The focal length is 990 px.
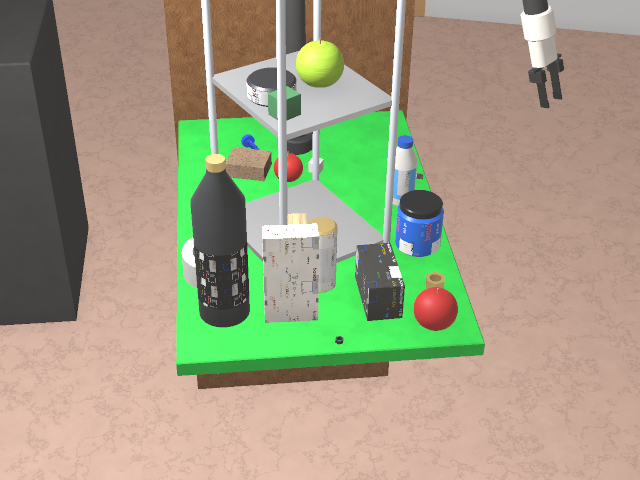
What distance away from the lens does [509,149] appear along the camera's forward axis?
12.482ft

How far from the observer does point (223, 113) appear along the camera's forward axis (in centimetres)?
225.6

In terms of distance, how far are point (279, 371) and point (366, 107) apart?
1.242 m

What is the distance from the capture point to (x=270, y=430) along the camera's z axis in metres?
2.647

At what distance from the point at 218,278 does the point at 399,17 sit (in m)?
0.517

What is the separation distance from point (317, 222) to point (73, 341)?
1439mm

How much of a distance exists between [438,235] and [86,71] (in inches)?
111.15

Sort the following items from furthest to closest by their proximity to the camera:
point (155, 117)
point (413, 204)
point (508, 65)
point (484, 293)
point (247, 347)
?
point (508, 65) → point (155, 117) → point (484, 293) → point (413, 204) → point (247, 347)

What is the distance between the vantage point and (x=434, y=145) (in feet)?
12.540

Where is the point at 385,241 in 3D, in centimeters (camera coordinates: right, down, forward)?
(12.4, 0.3, 188.1)

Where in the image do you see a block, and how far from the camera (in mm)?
(290, 104), 1633 mm

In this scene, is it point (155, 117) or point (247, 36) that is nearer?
point (247, 36)

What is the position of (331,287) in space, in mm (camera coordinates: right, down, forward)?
(20, 85, 1769)

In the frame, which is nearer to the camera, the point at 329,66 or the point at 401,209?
the point at 329,66

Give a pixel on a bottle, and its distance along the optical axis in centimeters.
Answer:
(404, 168), 193.8 centimeters

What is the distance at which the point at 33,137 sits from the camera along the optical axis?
8.528 ft

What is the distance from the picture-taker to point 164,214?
3.437 metres

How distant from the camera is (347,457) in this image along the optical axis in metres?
2.576

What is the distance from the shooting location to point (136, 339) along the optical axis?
2.927 m
